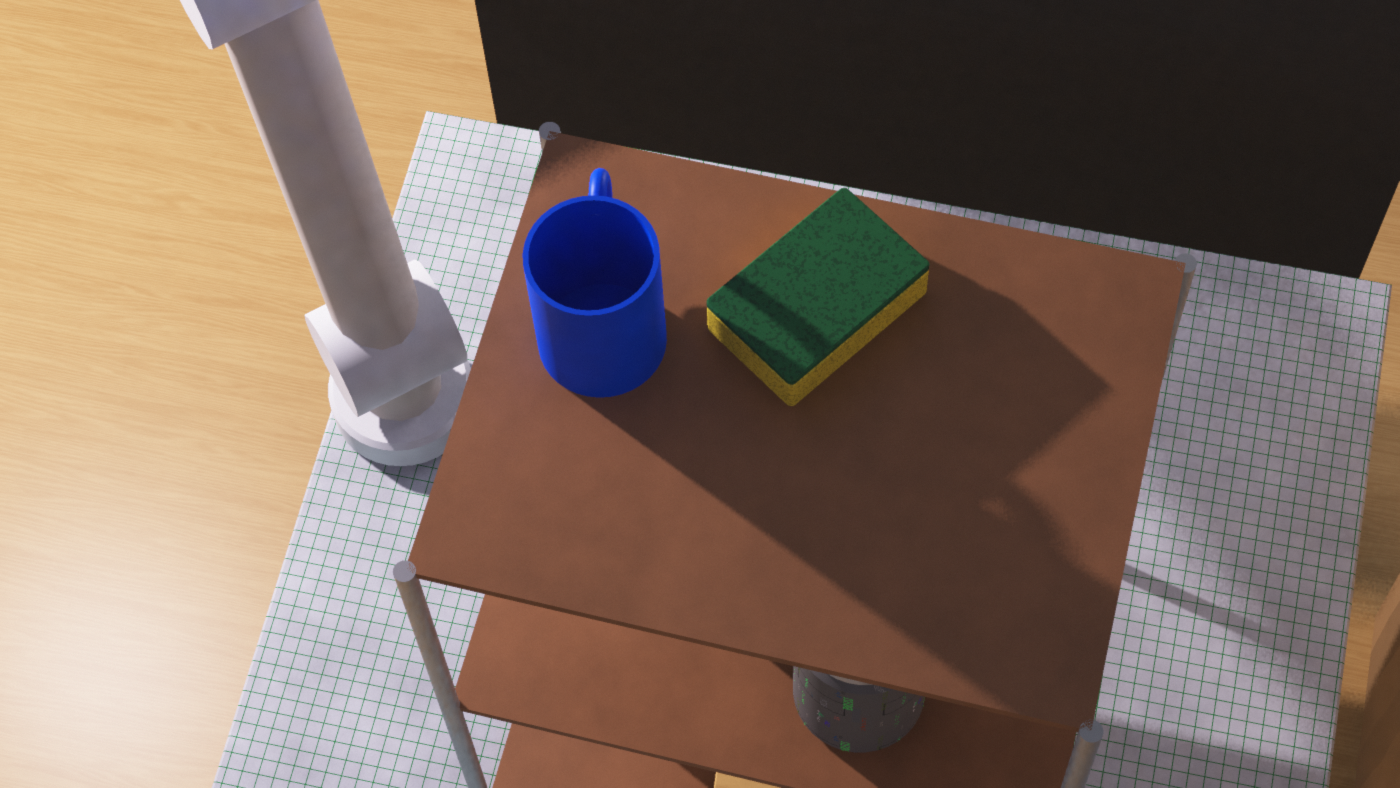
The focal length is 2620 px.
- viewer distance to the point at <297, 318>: 8.9 feet
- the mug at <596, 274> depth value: 4.8 feet
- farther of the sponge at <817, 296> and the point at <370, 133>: The point at <370, 133>
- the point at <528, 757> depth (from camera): 6.0 feet
